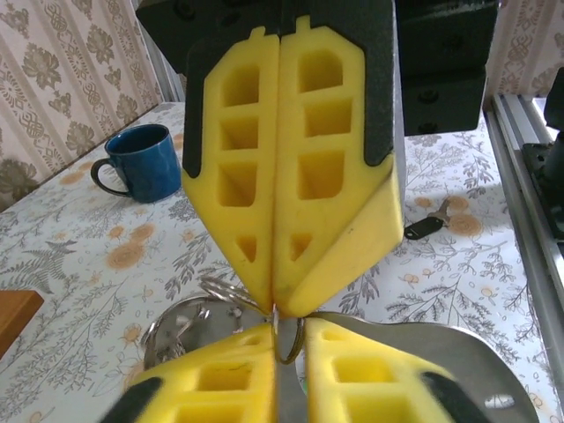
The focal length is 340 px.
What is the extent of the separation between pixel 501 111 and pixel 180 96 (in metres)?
0.715

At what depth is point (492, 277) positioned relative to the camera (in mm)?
331

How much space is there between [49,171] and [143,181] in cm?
26.6

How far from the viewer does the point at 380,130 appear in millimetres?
69

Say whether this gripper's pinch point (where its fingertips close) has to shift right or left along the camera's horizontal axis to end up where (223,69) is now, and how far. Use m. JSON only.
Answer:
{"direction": "left", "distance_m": 0.017}

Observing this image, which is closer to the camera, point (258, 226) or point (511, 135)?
point (258, 226)

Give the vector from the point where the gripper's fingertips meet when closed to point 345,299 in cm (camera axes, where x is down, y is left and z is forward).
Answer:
(5.0, -5.7, 23.7)

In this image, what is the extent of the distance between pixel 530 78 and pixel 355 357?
0.750 meters

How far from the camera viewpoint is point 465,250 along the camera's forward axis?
36.1 centimetres

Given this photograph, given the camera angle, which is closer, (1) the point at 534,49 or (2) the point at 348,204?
(2) the point at 348,204

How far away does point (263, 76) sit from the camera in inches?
3.16

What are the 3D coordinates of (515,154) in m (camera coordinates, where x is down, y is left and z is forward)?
(-0.083, -0.331, 0.489)

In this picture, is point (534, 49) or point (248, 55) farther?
point (534, 49)

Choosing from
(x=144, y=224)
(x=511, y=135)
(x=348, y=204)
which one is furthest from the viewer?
(x=511, y=135)

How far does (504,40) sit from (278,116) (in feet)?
2.296

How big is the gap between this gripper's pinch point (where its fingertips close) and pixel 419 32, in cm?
9.4

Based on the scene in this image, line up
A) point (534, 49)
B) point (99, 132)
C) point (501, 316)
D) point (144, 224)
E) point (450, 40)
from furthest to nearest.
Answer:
point (99, 132)
point (534, 49)
point (144, 224)
point (501, 316)
point (450, 40)

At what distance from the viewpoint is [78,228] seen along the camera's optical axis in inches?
18.50

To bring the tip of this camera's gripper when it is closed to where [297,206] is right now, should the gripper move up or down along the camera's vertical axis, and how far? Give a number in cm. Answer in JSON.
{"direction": "up", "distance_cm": 3.5}

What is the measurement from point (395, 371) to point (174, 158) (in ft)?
1.566

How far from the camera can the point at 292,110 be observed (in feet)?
0.252

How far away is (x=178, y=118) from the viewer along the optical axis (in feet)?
2.449

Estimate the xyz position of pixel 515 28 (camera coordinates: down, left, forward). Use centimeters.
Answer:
(-31.1, -39.1, 57.7)

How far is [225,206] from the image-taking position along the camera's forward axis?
8.1 cm

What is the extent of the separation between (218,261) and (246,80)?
325 mm

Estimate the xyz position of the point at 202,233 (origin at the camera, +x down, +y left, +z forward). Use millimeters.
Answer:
(27, 104, 433)

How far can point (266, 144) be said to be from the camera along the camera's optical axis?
77 millimetres
